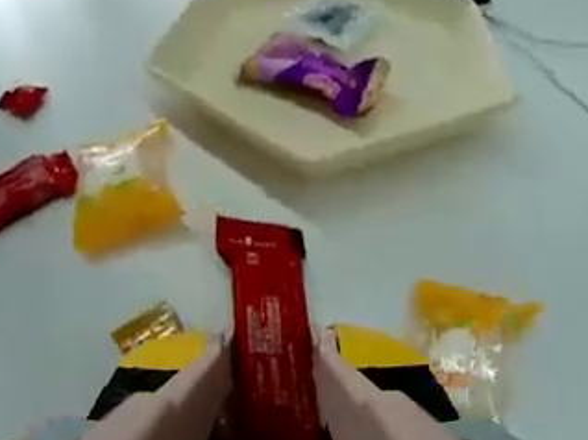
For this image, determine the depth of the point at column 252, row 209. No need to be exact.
The camera is 7 inches from the point at column 252, row 209.

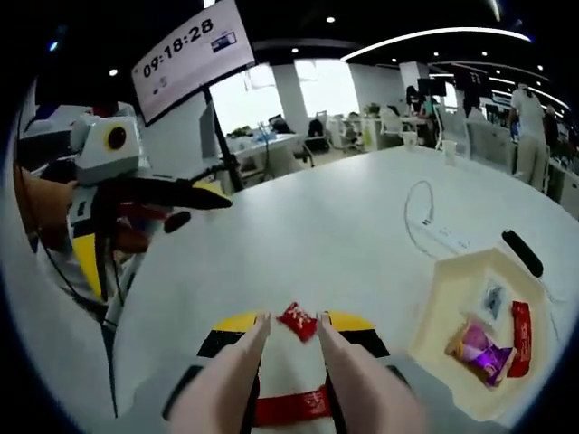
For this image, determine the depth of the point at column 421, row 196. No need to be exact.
The camera is 14 inches from the point at column 421, row 196.

